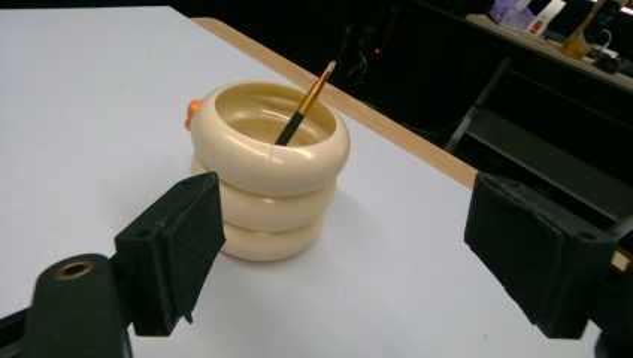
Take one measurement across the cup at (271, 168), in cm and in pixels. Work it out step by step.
Real size ≈ 12.8 cm
Edges: (261, 82), (283, 257)
Size in the image = √((283 − 261)² + (257 − 82)²) = 176 px
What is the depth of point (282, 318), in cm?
20.9
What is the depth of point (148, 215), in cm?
7.2
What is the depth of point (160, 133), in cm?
31.8
